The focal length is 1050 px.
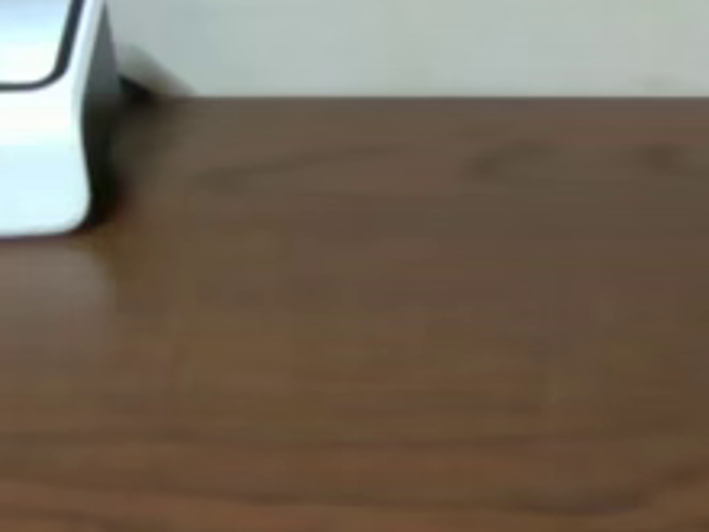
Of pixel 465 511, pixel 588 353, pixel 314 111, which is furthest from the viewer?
pixel 314 111

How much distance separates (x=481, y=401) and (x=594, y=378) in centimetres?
4.4

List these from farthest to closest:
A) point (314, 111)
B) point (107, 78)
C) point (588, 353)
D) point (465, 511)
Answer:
1. point (314, 111)
2. point (107, 78)
3. point (588, 353)
4. point (465, 511)

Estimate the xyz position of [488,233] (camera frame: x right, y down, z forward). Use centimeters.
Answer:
(6.4, -1.5, 48.5)

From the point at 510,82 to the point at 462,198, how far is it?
121 mm

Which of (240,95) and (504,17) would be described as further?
(240,95)

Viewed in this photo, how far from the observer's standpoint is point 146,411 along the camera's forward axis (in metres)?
0.394

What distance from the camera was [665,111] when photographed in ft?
1.932

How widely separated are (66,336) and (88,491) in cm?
9.5

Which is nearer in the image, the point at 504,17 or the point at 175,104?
the point at 504,17

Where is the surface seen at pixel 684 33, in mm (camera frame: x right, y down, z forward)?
(188, -132, 573)

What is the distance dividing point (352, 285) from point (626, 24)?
242mm

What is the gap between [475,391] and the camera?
1.265 ft

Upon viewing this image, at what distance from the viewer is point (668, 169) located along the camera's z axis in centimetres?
52.8

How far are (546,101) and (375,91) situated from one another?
101 mm

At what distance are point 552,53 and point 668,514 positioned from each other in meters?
0.332

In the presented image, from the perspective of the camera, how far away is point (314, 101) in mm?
629

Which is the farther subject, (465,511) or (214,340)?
(214,340)

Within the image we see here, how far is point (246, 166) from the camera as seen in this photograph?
561 mm

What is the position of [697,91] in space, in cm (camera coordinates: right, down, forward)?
(20.2, -10.2, 59.1)

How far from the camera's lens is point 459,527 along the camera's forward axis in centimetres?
33.0

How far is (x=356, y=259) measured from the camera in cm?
47.4

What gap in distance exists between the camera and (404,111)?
0.608m
